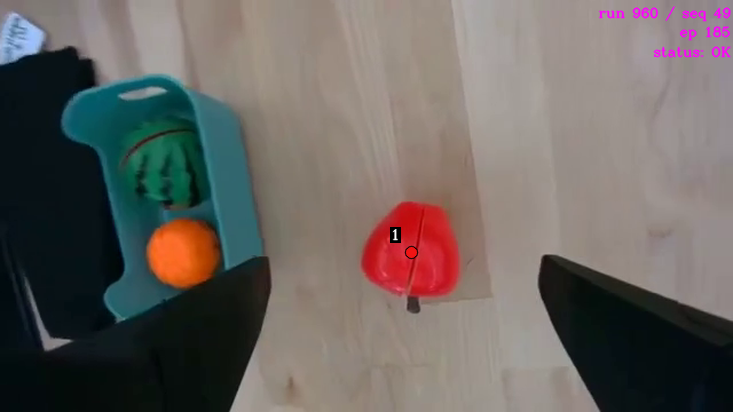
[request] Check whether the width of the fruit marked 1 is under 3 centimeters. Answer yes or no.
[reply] no
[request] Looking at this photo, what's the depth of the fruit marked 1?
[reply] 20.6 centimeters
